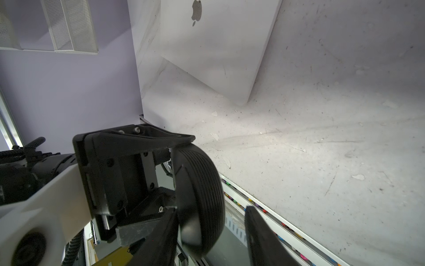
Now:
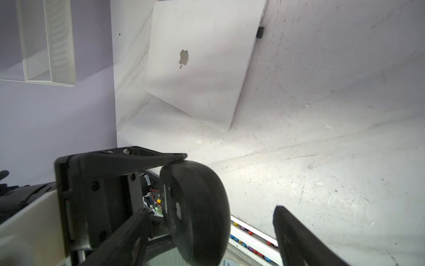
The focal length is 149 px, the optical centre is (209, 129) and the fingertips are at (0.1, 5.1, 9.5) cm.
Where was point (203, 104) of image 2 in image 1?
[219, 70]
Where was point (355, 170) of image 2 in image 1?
[420, 168]
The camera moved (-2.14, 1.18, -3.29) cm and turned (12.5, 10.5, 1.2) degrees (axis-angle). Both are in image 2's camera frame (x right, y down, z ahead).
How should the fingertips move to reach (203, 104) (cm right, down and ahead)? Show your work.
Match in image 1: (219, 70)
Lens distortion: small
Without the rotation = (219, 70) rotated by (-12.5, -10.5, -1.2) degrees = (191, 105)
Disparity in x = 191 - 203 = -12 px
Pixels from centre = 191 - 209 = -18 px
Depth = (focal length × move right - pixels from centre × move ahead) / disparity = (149 × (-2.14) - (-18) × (-3.29)) / (-12) = (-318.86 - 59.22) / (-12) = -378.08 / (-12) = 31.5 cm
Right of the camera ≈ -1.3 cm
Down from the camera ≈ -5.1 cm
Offset = (right, down, depth) - fingertips = (-1.3, -5.1, 31.5) - (0.1, 5.1, 9.5) = (-1.4, -10.2, 22.0) cm
Is that point where the fingertips would close? no
